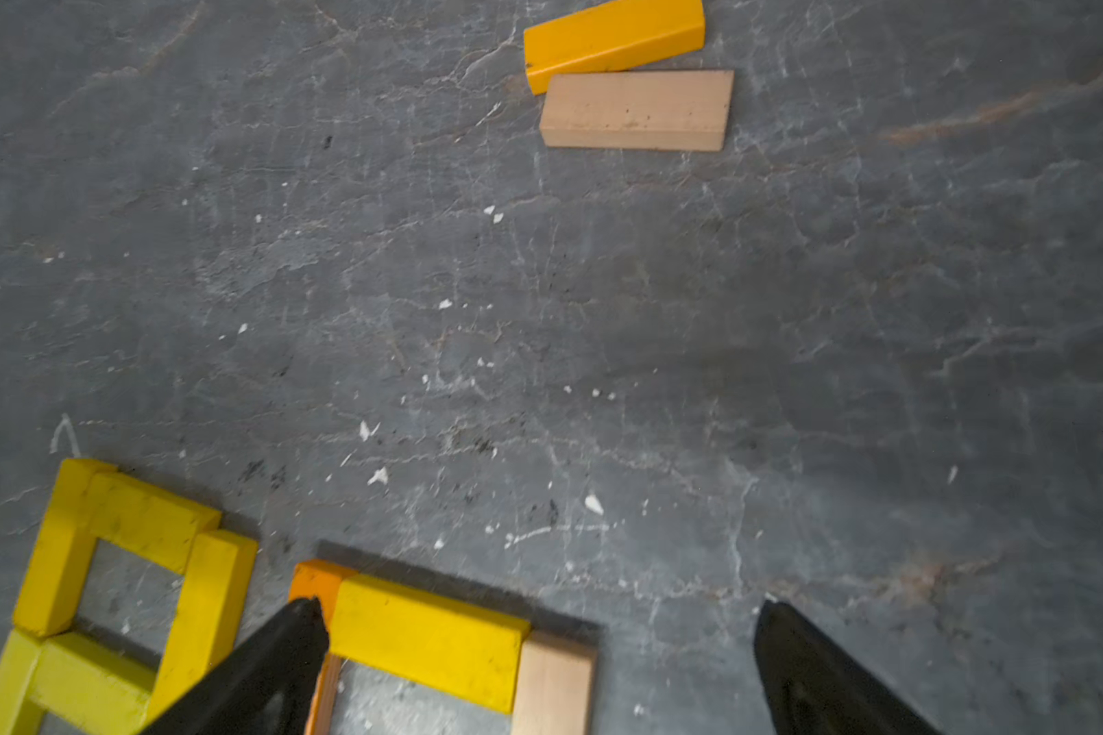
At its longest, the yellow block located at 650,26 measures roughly 8.9 centimetres.
